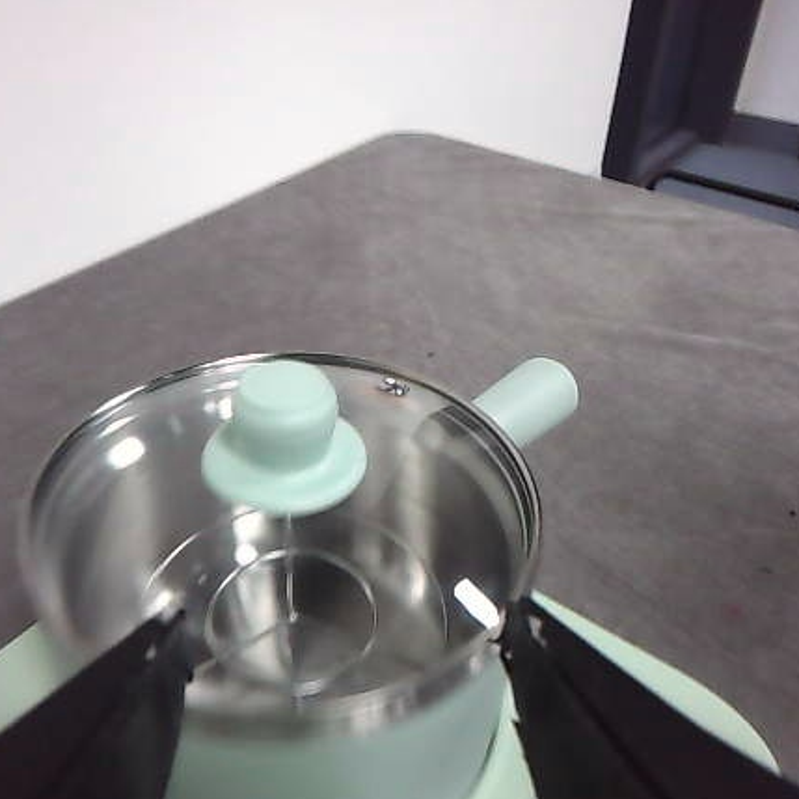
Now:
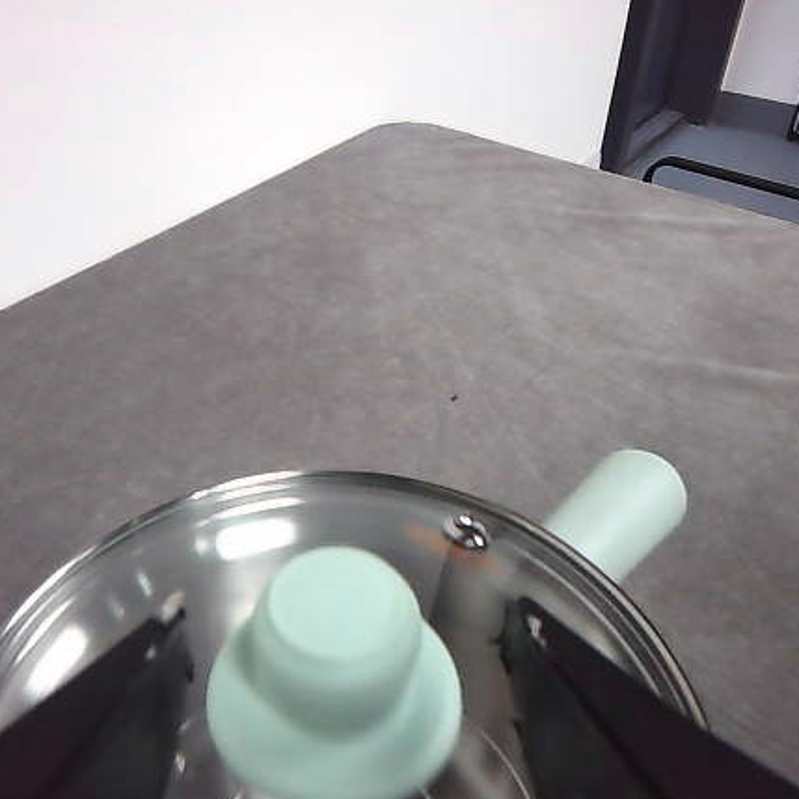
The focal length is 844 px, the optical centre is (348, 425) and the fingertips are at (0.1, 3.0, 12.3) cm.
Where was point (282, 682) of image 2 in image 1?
[248, 433]
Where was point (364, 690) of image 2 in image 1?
[297, 430]
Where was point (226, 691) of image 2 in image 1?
[215, 455]
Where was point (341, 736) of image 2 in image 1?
[286, 471]
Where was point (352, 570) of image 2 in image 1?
[296, 370]
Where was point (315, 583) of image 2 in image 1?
[271, 376]
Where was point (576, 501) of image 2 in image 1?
[491, 393]
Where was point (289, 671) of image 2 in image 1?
[252, 422]
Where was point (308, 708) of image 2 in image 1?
[264, 449]
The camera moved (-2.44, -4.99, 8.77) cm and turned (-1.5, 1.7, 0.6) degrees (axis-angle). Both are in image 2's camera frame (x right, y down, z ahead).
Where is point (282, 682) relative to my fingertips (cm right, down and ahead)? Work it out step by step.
In image 1: (248, 433)
Lens distortion: small
With the camera's turn undone = (248, 433) rotated by (1.5, -1.7, -0.6) degrees = (222, 412)
Shift in y = 412 - 682 = -270 px
Pixels from centre = 412 - 425 = -13 px
Depth = (focal length * move down - pixels from centre * move ahead) / shift = (844 * (-4.99) - (-13) * 8.77) / (-270) = (-4211.56 - (-114.01)) / (-270) = -4097.55 / (-270) = 15.2 cm
Right of the camera = (x - centre x) * depth / focal length = (282 - 348) * 15.2 / 844 = -1.2 cm
Down from the camera = (y - centre y) * depth / focal length = (682 - 425) * 15.2 / 844 = 4.6 cm
From the fingertips = (right, down, depth) - fingertips = (-1.2, 4.6, 15.2) - (0.1, 3.0, 12.3) = (-1.3, 1.6, 2.9) cm
Between the fingers? no
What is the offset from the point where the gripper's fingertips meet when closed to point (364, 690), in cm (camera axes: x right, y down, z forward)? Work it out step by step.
In image 1: (297, 430)
Lens distortion: small
With the camera's turn undone = (297, 430) rotated by (1.5, -1.7, -0.6) degrees = (272, 409)
Shift in y = 409 - 690 = -281 px
Pixels from centre = 409 - 425 = -16 px
Depth = (focal length * move down - pixels from centre * move ahead) / shift = (844 * (-4.99) - (-16) * 8.77) / (-281) = (-4211.56 - (-140.32)) / (-281) = -4071.24 / (-281) = 14.5 cm
Right of the camera = (x - centre x) * depth / focal length = (364 - 348) * 14.5 / 844 = 0.3 cm
Down from the camera = (y - centre y) * depth / focal length = (690 - 425) * 14.5 / 844 = 4.6 cm
From the fingertips = (right, down, depth) - fingertips = (0.3, 4.6, 14.5) - (0.1, 3.0, 12.3) = (0.2, 1.6, 2.2) cm
Between the fingers? no
